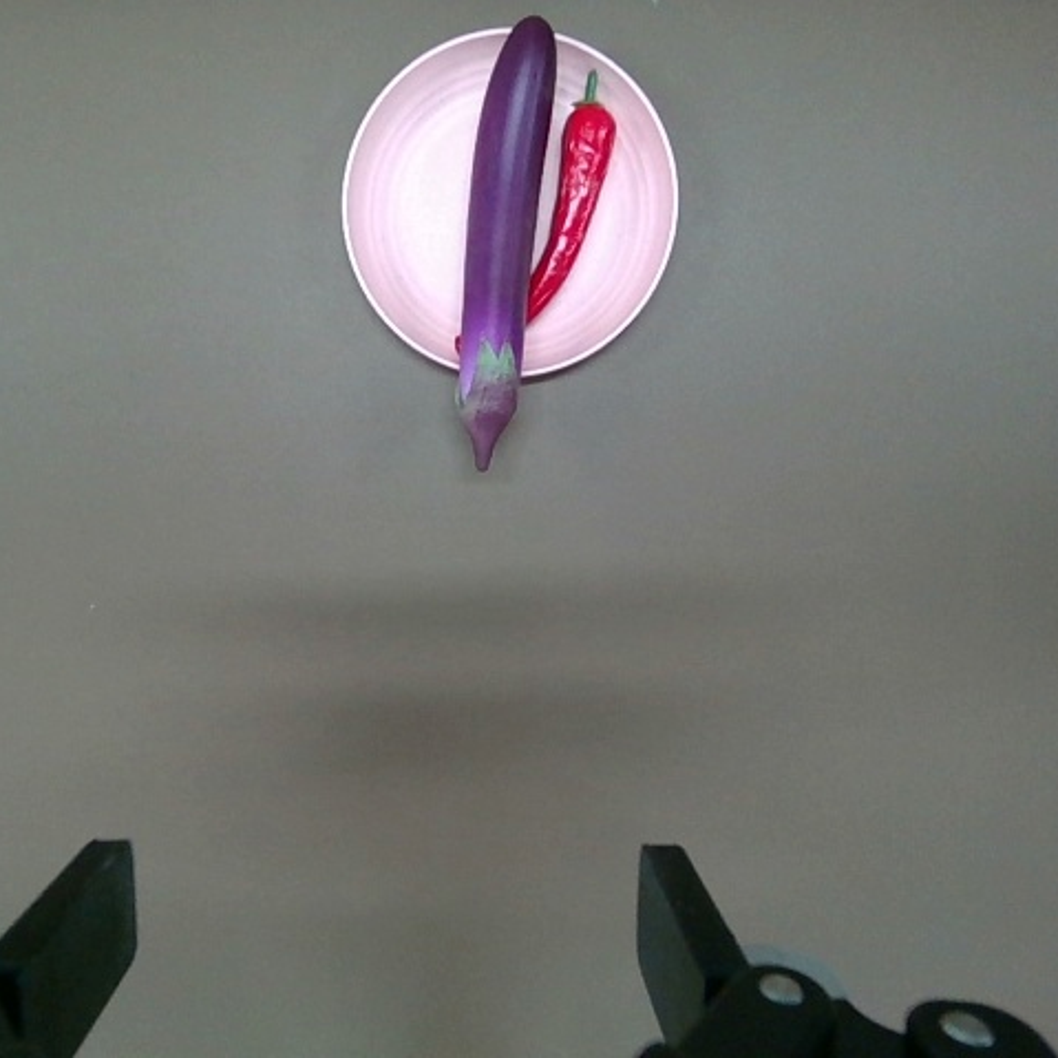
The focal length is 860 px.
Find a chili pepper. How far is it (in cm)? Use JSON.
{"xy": [586, 142], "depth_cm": 48.6}
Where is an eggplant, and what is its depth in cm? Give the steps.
Position in the image: (513, 129)
Opposite edges: (468, 238), (533, 245)
Apparent span = sqrt((533 - 468)**2 + (245 - 238)**2) = 65 px
True span ~ 3.7 cm
Depth = focal length * true span / apparent span = 860 * 3.7 / 65 = 49.0 cm
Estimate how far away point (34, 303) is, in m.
0.547
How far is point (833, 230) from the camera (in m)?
0.516
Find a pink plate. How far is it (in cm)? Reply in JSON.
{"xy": [409, 157], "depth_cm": 51.7}
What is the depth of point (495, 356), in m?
0.476
